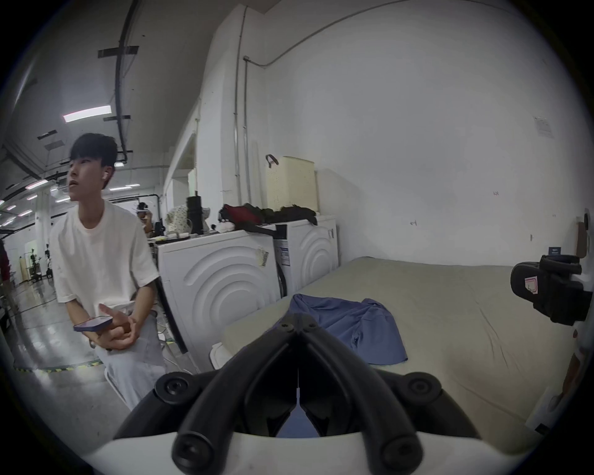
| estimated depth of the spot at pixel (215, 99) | 1.52 m. |
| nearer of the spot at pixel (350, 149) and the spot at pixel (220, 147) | The spot at pixel (350, 149). |
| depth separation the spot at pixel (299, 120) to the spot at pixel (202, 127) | 0.26 m. |
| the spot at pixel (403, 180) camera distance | 1.06 m. |
